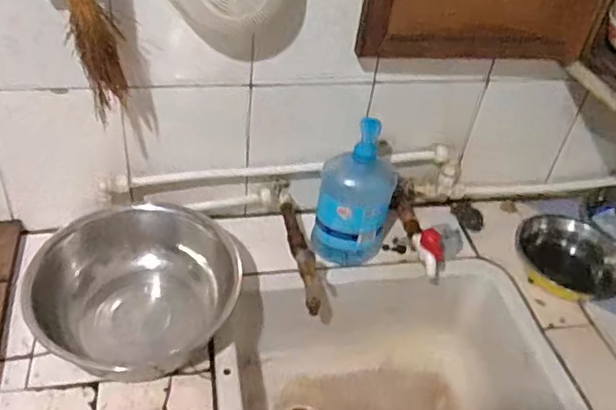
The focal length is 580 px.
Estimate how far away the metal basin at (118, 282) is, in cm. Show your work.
Edge pixels: (21, 292), (239, 292)
Actual span ≈ 33.1 cm
Span in pixels = 239 − 21 = 218 px
Distance from the camera = focal length × actual span / span in pixels = 580 × 33.1 / 218 = 88.1 cm
